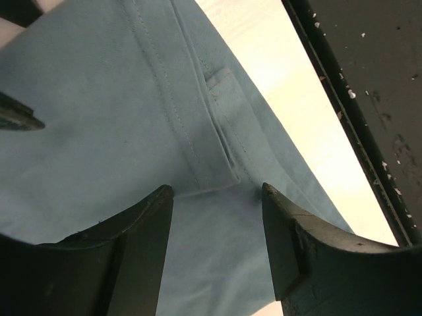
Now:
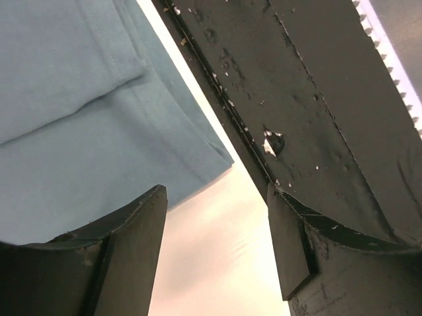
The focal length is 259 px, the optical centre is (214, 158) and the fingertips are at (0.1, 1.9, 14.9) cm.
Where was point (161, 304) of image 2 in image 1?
out of view
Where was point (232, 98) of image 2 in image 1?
[399, 186]
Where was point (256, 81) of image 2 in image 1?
out of view
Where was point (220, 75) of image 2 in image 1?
[391, 164]
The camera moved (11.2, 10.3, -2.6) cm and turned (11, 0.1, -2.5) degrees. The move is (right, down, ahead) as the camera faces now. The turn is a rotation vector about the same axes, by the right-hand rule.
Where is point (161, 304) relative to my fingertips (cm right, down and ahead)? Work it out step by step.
In image 1: out of view, so can't triangulate
Depth ≈ 20.5 cm
Right of the camera ≈ -4.3 cm
Down from the camera ≈ 11.7 cm
Offset = (right, down, depth) − fingertips = (-4.3, 11.7, 20.5) − (0.1, 1.9, 14.9) = (-4.4, 9.8, 5.6) cm
Between the fingers? no
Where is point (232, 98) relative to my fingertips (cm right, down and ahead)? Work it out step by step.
In image 1: (399, 186)
Lens distortion: small
Without the rotation = (399, 186) rotated by (-11, -0.1, 2.5) degrees = (404, 247)
Parallax in x = 404 − 232 = 172 px
Pixels from centre = 404 − 214 = 190 px
Depth = (focal length × move right − pixels from centre × move ahead) ÷ parallax = (259 × 11.2 − 190 × (-2.6)) ÷ 172 = (2900.8 − (-494)) ÷ 172 = 3394.8 ÷ 172 = 19.7 cm
Right of the camera = (x − centre x) × depth ÷ focal length = (232 − 214) × 19.7 ÷ 259 = 1.4 cm
Down from the camera = (y − centre y) × depth ÷ focal length = (98 − 158) × 19.7 ÷ 259 = -4.6 cm
Offset = (right, down, depth) − fingertips = (1.4, -4.6, 19.7) − (0.1, 1.9, 14.9) = (1.3, -6.5, 4.8) cm
Between the fingers? no
